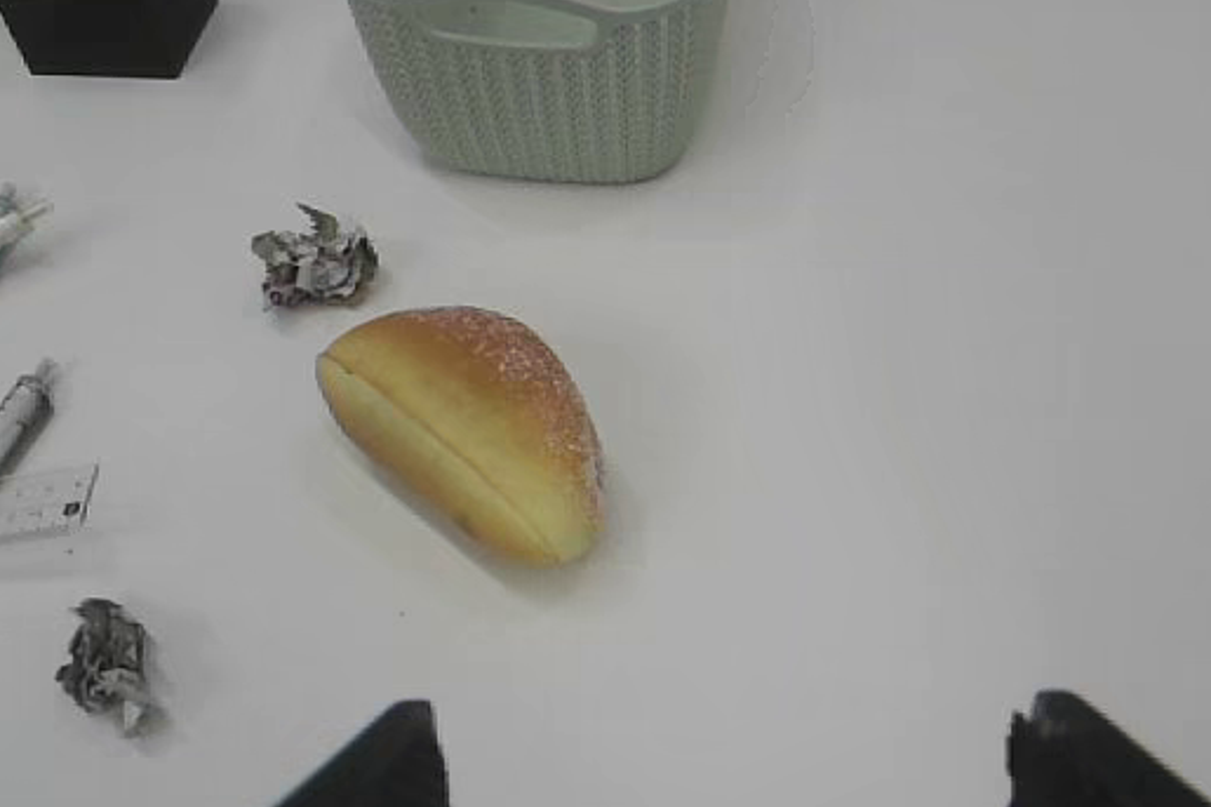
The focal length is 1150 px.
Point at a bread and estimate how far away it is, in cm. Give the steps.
Location: (466, 429)
Endpoints: (365, 323), (603, 519)
Size in pixels = √((603 - 365)² + (519 - 323)²) = 308 px
Physical size ≈ 10.3 cm
Distance = focal length · physical size / size in pixels = 1150 · 10.3 / 308 = 38.5 cm
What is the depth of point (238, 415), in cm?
43.6
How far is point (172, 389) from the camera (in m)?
0.44
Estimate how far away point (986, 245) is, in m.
0.50
